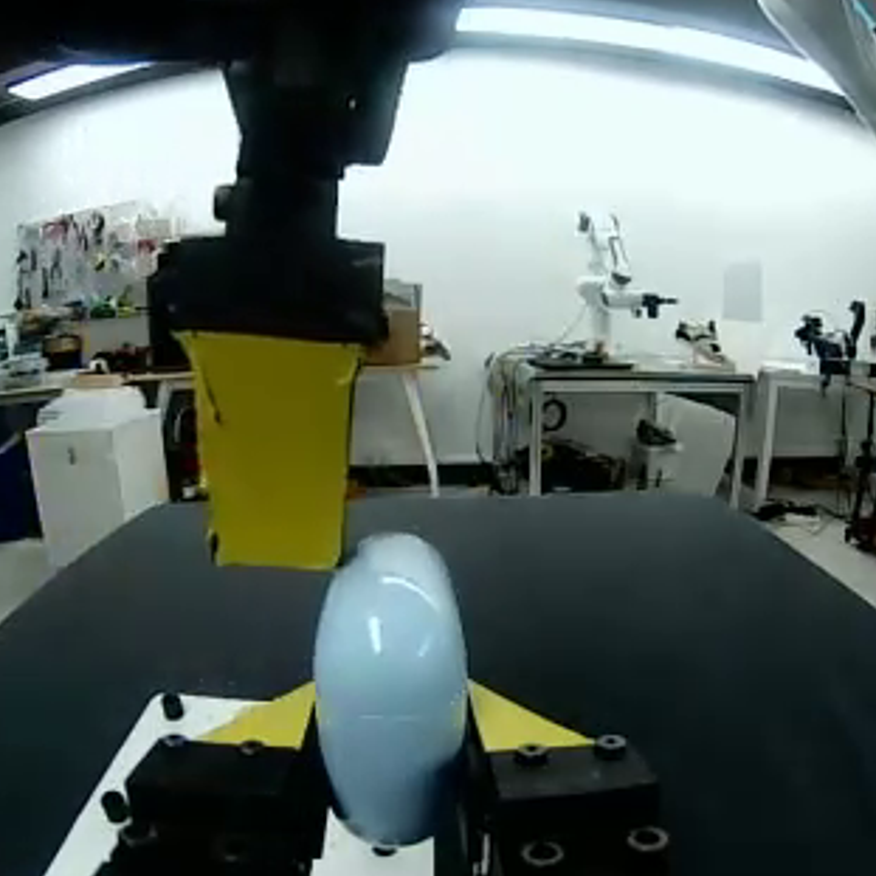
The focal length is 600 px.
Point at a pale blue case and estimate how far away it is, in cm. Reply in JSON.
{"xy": [390, 688], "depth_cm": 8.7}
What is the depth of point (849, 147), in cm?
258.3
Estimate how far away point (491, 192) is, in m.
2.839
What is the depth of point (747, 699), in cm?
28.6
